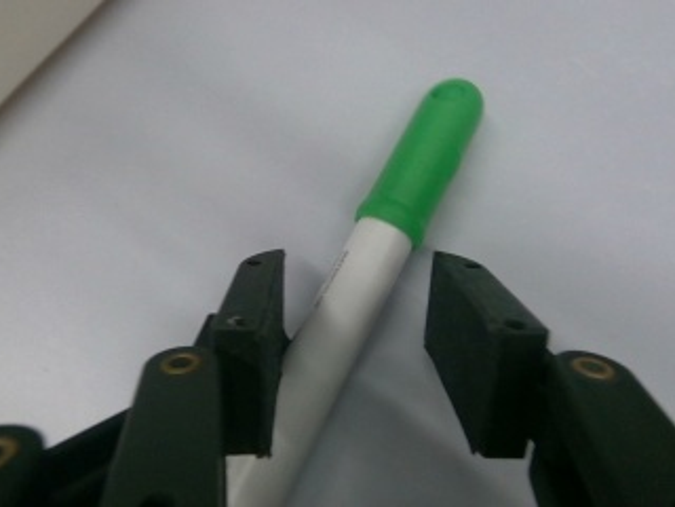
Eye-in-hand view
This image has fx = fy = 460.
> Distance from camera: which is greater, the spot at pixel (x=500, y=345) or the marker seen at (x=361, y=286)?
The marker seen at (x=361, y=286)
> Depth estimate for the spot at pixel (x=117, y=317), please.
11.2 cm
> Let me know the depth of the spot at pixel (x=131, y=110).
13.0 cm
